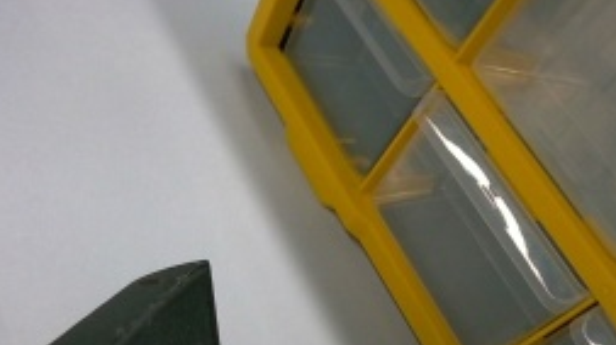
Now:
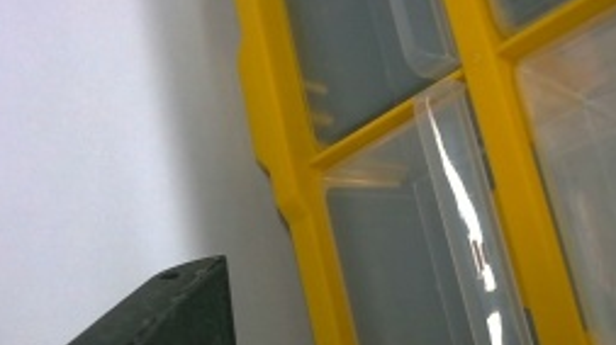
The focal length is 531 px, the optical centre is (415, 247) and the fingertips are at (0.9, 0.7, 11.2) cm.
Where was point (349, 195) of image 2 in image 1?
[396, 206]
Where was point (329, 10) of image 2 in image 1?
[339, 85]
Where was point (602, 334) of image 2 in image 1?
[591, 211]
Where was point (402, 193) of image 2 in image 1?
[436, 196]
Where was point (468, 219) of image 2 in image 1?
[475, 173]
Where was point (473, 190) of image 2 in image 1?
[472, 155]
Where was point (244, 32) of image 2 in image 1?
[287, 123]
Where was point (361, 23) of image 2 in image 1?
[363, 83]
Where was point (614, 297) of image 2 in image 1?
[592, 182]
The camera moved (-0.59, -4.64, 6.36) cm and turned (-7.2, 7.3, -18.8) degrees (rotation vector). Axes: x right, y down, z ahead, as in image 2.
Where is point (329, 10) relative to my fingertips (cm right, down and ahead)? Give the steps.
In image 1: (339, 85)
Lens distortion: small
Without the rotation = (339, 85) rotated by (7.2, -7.3, 18.8) degrees = (336, -23)
Parallax in y = -23 - 10 = -33 px
Pixels from centre = -23 - 247 = -270 px
Depth = (focal length * move down - pixels from centre * move ahead) / parallax = (531 * (-4.64) - (-270) * 6.36) / (-33) = (-2463.84 - (-1717.2)) / (-33) = -746.64 / (-33) = 22.6 cm
Right of the camera = (x - centre x) * depth / focal length = (329 - 415) * 22.6 / 531 = -3.7 cm
Down from the camera = (y - centre y) * depth / focal length = (10 - 247) * 22.6 / 531 = -10.1 cm
From the fingertips = (right, down, depth) - fingertips = (-3.7, -10.1, 22.6) - (0.9, 0.7, 11.2) = (-4.6, -10.8, 11.4) cm
Would the fingertips close on that exact spot? no
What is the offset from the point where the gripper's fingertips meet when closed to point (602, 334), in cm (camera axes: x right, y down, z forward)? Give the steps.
In image 1: (591, 211)
Lens distortion: small
Without the rotation = (591, 211) rotated by (7.2, -7.3, 18.8) degrees = (534, 193)
Parallax in y = 193 - 334 = -141 px
Pixels from centre = 193 - 247 = -54 px
Depth = (focal length * move down - pixels from centre * move ahead) / parallax = (531 * (-4.64) - (-54) * 6.36) / (-141) = (-2463.84 - (-343.44)) / (-141) = -2120.4 / (-141) = 15.0 cm
Right of the camera = (x - centre x) * depth / focal length = (602 - 415) * 15.0 / 531 = 5.3 cm
Down from the camera = (y - centre y) * depth / focal length = (334 - 247) * 15.0 / 531 = 2.5 cm
From the fingertips = (right, down, depth) - fingertips = (5.3, 2.5, 15.0) - (0.9, 0.7, 11.2) = (4.4, 1.8, 3.8) cm
Would the fingertips close on that exact spot? no
